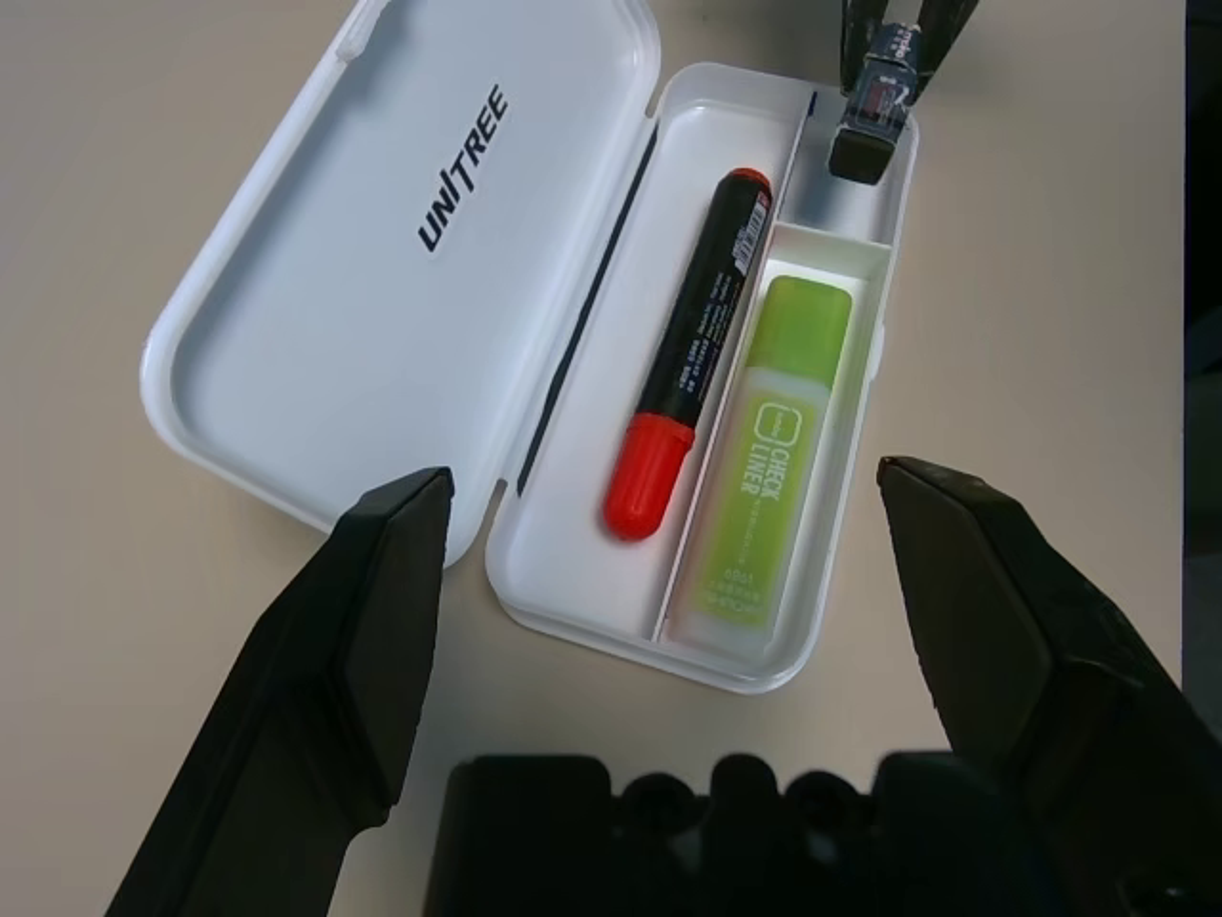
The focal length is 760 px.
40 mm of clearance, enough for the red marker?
yes
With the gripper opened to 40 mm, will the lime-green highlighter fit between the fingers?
yes
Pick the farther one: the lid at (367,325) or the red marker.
the red marker
